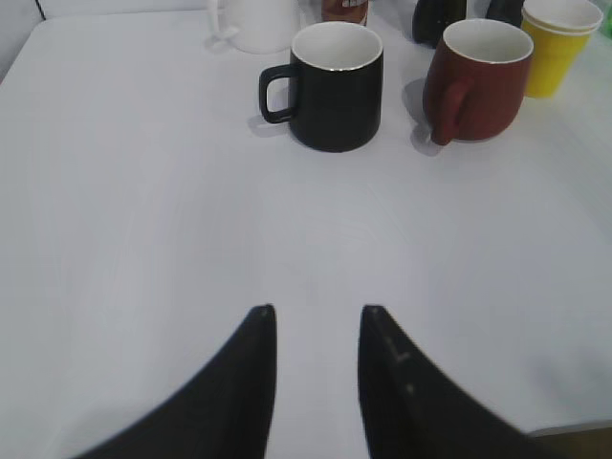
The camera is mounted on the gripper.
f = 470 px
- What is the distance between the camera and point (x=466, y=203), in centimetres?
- 39.2 centimetres.
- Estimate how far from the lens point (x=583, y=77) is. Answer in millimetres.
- 520 millimetres.
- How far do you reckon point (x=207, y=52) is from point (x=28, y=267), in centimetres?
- 32.5 centimetres.
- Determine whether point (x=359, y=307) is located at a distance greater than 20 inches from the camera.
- No.
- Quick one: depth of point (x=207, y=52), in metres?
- 0.563 metres.
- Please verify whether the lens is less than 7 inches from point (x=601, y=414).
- No.
